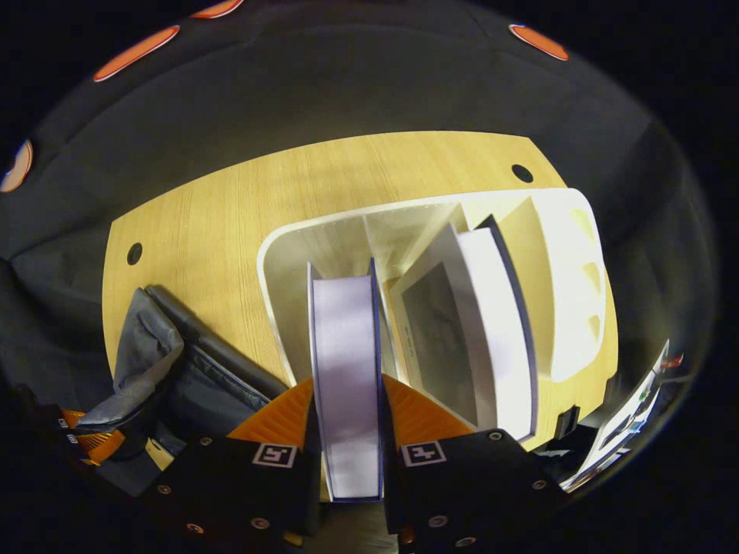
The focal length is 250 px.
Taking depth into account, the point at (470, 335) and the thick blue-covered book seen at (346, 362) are 73 mm apart.
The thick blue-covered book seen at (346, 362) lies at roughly 126 mm from the camera.
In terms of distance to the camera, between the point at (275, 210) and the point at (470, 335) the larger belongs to the point at (275, 210).
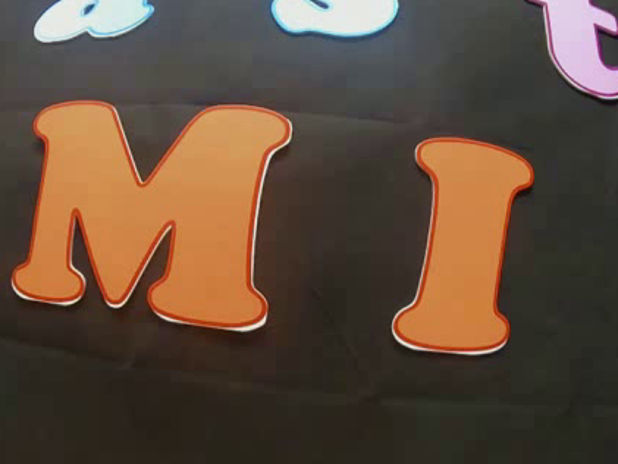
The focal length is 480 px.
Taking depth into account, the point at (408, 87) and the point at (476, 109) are 93 mm apart.
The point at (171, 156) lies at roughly 555 mm from the camera.
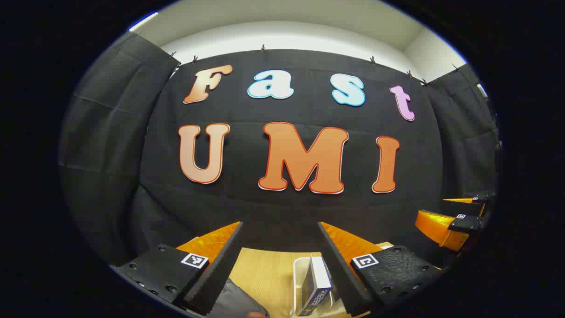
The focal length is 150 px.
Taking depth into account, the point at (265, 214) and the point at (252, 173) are 231 mm apart.
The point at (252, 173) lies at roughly 651 mm from the camera.
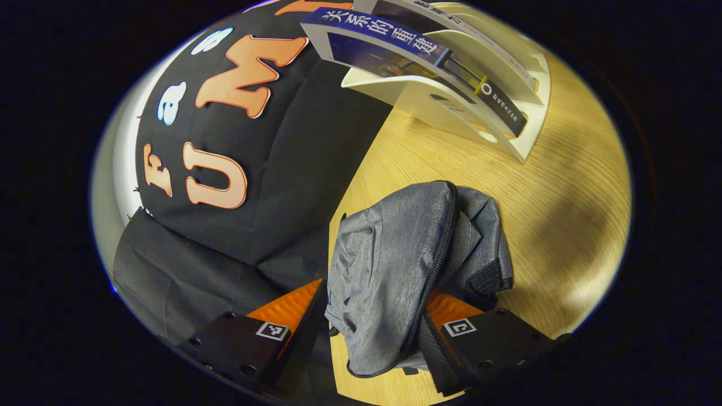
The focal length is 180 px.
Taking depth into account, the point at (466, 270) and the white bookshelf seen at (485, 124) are 147 mm apart.
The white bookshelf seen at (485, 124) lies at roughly 108 mm from the camera.
